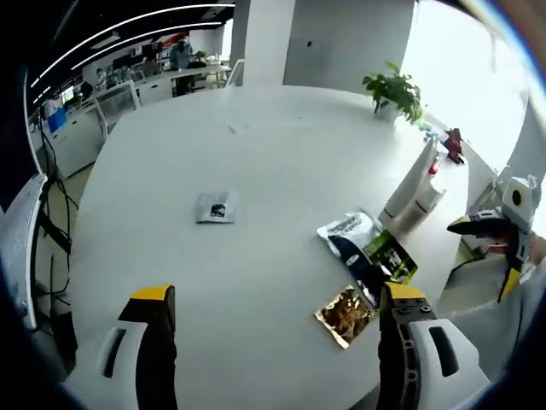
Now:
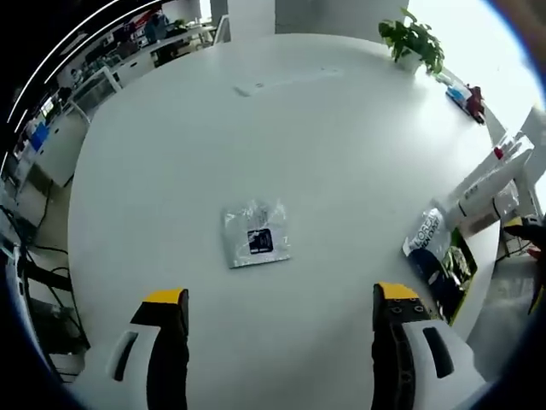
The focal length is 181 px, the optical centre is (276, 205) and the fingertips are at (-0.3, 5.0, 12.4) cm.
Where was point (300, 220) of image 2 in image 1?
[246, 204]
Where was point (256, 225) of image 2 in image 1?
[218, 202]
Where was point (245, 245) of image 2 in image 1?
[208, 211]
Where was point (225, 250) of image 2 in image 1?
[196, 213]
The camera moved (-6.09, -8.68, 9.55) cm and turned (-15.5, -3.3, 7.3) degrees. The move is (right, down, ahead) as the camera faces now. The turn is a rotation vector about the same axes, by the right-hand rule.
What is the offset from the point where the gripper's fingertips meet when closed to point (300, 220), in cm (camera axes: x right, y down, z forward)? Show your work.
Same point in image 1: (246, 204)
Lens distortion: small
Corrected for the turn = (246, 204) rotated by (15.5, 3.3, -7.3) degrees = (253, 157)
Parallax in y = 157 − 220 = -63 px
Pixels from centre = 157 − 205 = -48 px
Depth = (focal length × move down − pixels from centre × move ahead) ÷ parallax = (181 × (-8.68) − (-48) × 9.55) ÷ (-63) = (-1571.08 − (-458.4)) ÷ (-63) = -1112.68 ÷ (-63) = 17.7 cm
Right of the camera = (x − centre x) × depth ÷ focal length = (300 − 276) × 17.7 ÷ 181 = 2.3 cm
Down from the camera = (y − centre y) × depth ÷ focal length = (220 − 205) × 17.7 ÷ 181 = 1.5 cm
From the fingertips = (right, down, depth) − fingertips = (2.3, 1.5, 17.7) − (-0.3, 5.0, 12.4) = (2.6, -3.5, 5.3) cm
Would closing now pinch that exact spot? no
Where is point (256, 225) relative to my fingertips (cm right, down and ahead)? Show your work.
Same point in image 1: (218, 202)
Lens distortion: small
Corrected for the turn = (218, 202) rotated by (15.5, 3.3, -7.3) degrees = (224, 159)
Parallax in y = 159 − 225 = -66 px
Pixels from centre = 159 − 205 = -46 px
Depth = (focal length × move down − pixels from centre × move ahead) ÷ parallax = (181 × (-8.68) − (-46) × 9.55) ÷ (-66) = (-1571.08 − (-439.3)) ÷ (-66) = -1131.78 ÷ (-66) = 17.1 cm
Right of the camera = (x − centre x) × depth ÷ focal length = (256 − 276) × 17.1 ÷ 181 = -1.9 cm
Down from the camera = (y − centre y) × depth ÷ focal length = (225 − 205) × 17.1 ÷ 181 = 1.9 cm
From the fingertips = (right, down, depth) − fingertips = (-1.9, 1.9, 17.1) − (-0.3, 5.0, 12.4) = (-1.6, -3.1, 4.7) cm
Would closing now pinch that exact spot? no
